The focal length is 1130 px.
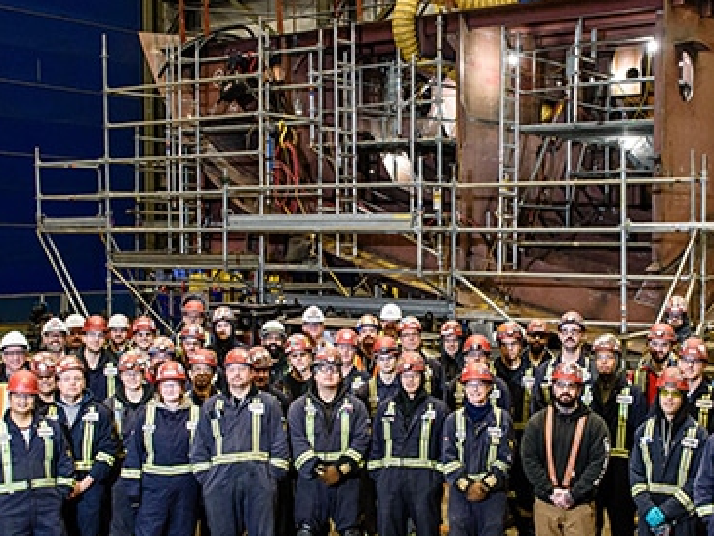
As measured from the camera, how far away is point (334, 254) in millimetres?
14956

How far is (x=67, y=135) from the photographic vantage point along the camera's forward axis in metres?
31.0

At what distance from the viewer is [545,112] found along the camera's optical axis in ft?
51.7

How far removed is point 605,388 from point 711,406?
3.47 feet

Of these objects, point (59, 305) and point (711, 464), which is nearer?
point (711, 464)

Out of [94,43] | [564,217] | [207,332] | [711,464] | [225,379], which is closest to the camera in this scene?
[711,464]

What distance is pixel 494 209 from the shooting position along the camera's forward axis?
14.8m

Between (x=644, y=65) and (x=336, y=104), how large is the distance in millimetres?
4389

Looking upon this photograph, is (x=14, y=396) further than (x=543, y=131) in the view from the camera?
No

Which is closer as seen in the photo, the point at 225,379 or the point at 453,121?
the point at 225,379

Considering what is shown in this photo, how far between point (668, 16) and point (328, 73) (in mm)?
5218

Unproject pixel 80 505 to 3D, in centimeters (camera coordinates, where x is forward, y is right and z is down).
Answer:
(821, -196, 170)

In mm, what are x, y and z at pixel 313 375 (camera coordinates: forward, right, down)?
(8802, -336, 831)

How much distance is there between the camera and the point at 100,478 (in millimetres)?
8108

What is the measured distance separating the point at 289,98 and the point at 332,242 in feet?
10.5

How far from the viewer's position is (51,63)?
3058cm

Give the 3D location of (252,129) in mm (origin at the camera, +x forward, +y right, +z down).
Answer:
(17399, -1559, -2083)

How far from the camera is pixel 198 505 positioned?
833cm

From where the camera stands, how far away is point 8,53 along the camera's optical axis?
29615 millimetres

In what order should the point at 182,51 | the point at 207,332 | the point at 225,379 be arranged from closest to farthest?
the point at 225,379, the point at 207,332, the point at 182,51

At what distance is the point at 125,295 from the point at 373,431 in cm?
2472

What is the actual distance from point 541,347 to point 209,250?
9229mm

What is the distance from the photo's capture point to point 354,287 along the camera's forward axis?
1565 centimetres
